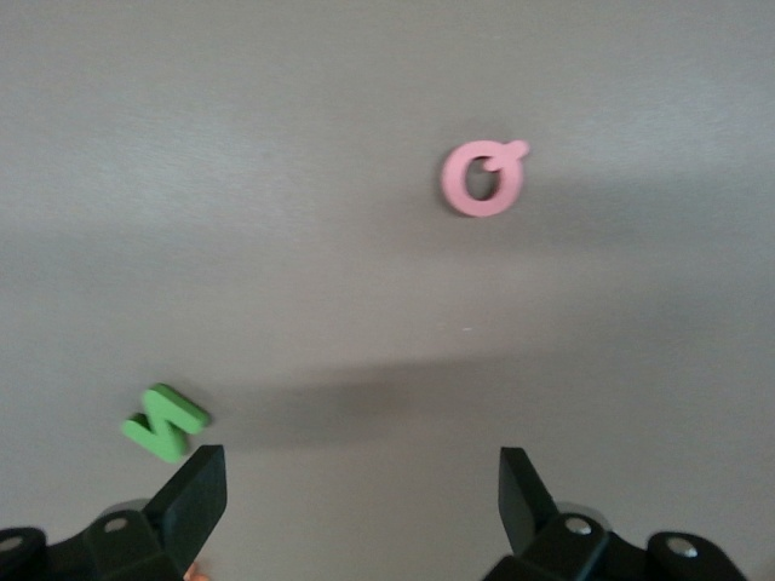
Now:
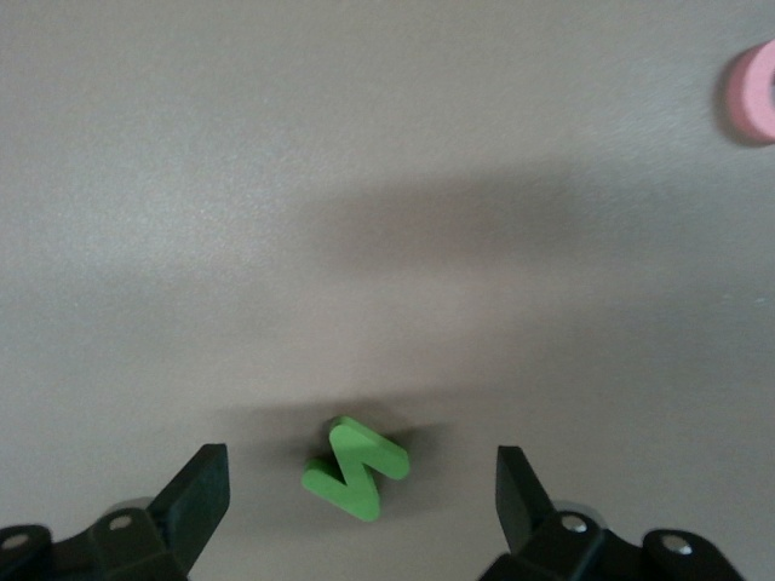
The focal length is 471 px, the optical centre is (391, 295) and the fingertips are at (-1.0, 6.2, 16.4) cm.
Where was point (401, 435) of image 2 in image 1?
[203, 402]
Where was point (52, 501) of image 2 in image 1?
out of view
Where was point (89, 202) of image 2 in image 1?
out of view
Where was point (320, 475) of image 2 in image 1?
[135, 425]
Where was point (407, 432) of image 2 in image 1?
[208, 400]
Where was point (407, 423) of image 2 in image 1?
[207, 393]
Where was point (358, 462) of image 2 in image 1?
[164, 419]
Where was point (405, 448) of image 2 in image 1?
[205, 411]
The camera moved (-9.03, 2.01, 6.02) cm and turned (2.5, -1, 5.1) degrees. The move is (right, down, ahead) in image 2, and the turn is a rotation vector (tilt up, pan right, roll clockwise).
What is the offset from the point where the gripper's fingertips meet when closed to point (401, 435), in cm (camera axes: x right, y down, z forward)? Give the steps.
In image 1: (203, 402)
Lens distortion: small
With the camera's turn undone = (203, 402) rotated by (-2.5, 1, -5.1) degrees = (222, 439)
Shift in x = 222 - 401 = -179 px
Pixels from centre = 222 - 391 = -169 px
Depth = (focal length × move right - pixels from centre × move ahead) / shift = (471 × (-9.03) - (-169) × 6.02) / (-179) = (-4253.13 - (-1017.38)) / (-179) = -3235.75 / (-179) = 18.1 cm
Right of the camera = (x - centre x) × depth / focal length = (401 - 391) × 18.1 / 471 = 0.4 cm
Down from the camera = (y - centre y) × depth / focal length = (435 - 295) × 18.1 / 471 = 5.4 cm
Offset = (right, down, depth) - fingertips = (0.4, 5.4, 18.1) - (-1.0, 6.2, 16.4) = (1.4, -0.8, 1.7) cm
Between the fingers? no
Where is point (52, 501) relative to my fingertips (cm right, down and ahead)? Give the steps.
In image 1: out of view, so can't triangulate
Depth by eye ≈ 18.4 cm
Right of the camera ≈ -13.4 cm
Down from the camera ≈ 8.2 cm
Offset = (right, down, depth) - fingertips = (-13.4, 8.2, 18.4) - (-1.0, 6.2, 16.4) = (-12.4, 2.0, 2.0) cm
Between the fingers? no
